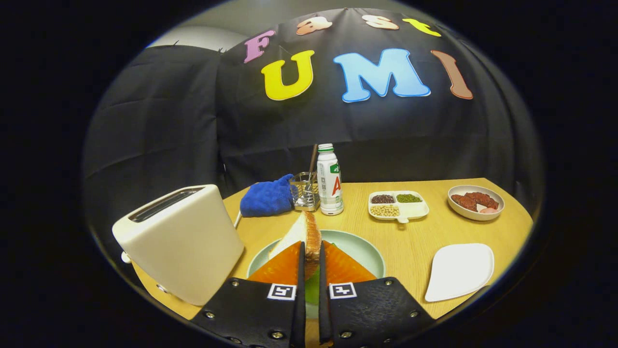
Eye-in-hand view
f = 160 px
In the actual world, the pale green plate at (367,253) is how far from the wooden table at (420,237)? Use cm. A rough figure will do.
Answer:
13
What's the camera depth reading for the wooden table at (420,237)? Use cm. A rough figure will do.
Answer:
25
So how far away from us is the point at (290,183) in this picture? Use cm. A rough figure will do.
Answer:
45
